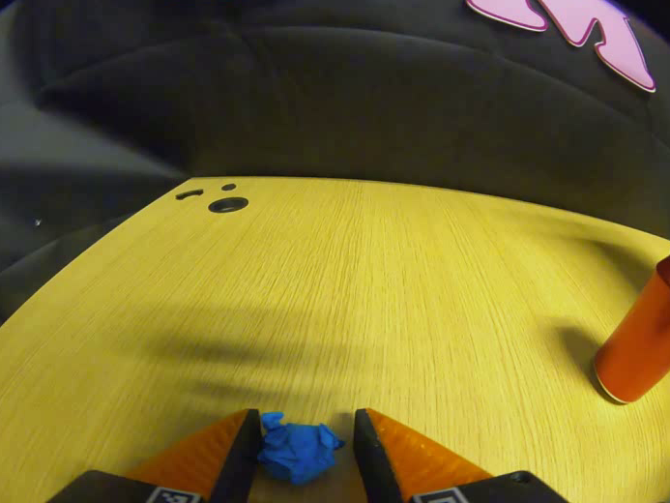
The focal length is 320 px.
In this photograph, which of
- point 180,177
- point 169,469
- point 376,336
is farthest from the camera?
point 180,177

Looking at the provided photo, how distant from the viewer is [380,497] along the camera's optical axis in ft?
0.221

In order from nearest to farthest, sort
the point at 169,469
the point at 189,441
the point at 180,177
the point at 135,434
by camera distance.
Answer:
the point at 169,469
the point at 189,441
the point at 135,434
the point at 180,177

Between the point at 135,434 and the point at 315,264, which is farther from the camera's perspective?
the point at 315,264

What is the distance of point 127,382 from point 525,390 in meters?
0.250

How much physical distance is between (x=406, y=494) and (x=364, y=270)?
21.4cm

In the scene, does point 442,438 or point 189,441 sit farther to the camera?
point 442,438

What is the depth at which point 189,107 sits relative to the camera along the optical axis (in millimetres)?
370

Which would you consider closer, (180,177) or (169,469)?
(169,469)

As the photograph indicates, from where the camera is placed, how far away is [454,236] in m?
0.337

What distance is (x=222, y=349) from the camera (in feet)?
0.577

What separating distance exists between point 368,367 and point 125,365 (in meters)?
0.156

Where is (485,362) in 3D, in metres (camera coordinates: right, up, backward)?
(0.102, -0.078, -0.175)

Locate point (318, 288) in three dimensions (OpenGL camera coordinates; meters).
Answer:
(-0.013, -0.033, -0.239)

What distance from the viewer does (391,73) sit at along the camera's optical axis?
32.9 cm

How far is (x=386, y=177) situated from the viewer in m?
0.457

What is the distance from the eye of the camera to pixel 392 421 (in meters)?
0.116

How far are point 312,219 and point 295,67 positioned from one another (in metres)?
0.230

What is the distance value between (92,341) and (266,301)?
0.140m

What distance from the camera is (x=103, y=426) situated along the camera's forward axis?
10.9 centimetres

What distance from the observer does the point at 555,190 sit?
41.8 centimetres

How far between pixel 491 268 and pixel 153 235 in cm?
36.9

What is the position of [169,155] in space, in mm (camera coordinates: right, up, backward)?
(-261, 187, -433)
